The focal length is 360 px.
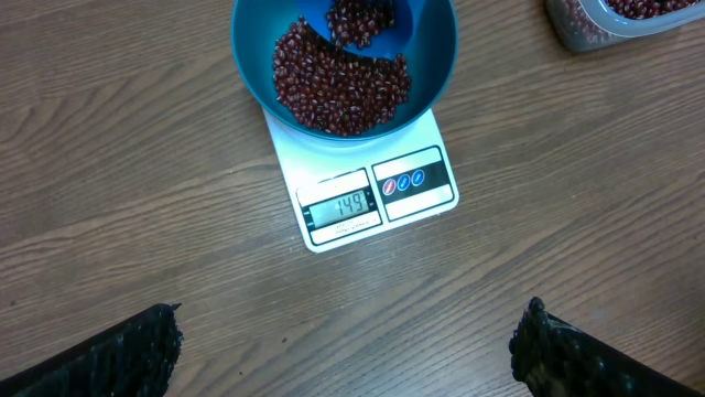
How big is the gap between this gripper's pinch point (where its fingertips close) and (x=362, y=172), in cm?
24.8

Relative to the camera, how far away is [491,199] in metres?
0.36

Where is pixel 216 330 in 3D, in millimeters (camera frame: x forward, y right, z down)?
(331, -128, 121)

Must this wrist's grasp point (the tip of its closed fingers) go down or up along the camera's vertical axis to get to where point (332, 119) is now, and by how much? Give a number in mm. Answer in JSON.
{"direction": "up", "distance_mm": 102}

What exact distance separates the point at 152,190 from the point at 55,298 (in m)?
0.13

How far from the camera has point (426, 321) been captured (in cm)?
34.4

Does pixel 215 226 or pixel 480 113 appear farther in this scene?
pixel 480 113

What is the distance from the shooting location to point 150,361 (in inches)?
3.30

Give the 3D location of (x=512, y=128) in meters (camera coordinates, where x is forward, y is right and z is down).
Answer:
(0.371, 0.166, -0.074)

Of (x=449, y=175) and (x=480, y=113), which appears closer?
(x=449, y=175)

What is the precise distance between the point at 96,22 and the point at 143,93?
90mm

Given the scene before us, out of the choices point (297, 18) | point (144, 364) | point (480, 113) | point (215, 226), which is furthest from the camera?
point (480, 113)

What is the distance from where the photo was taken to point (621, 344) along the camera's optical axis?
13.91 inches

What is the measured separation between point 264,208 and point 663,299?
413 millimetres

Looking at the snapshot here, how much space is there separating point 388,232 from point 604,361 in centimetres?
28.5

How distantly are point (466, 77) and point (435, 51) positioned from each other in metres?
0.09

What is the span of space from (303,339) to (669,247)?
385 millimetres

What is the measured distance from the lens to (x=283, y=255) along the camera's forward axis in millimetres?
343

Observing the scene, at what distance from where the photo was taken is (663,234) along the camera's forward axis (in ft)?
1.21

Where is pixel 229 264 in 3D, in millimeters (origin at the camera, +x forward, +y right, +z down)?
(339, -117, 61)

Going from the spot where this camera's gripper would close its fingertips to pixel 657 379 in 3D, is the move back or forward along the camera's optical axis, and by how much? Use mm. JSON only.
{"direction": "back", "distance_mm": 35}

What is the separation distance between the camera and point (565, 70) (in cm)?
38.2

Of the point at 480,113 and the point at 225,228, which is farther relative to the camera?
the point at 480,113

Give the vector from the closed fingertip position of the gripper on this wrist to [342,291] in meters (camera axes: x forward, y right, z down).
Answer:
(0.247, -0.010, 0.054)

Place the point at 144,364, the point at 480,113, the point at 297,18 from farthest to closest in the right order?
the point at 480,113, the point at 297,18, the point at 144,364

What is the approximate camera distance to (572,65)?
0.38m

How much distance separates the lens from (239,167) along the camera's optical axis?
1.147 feet
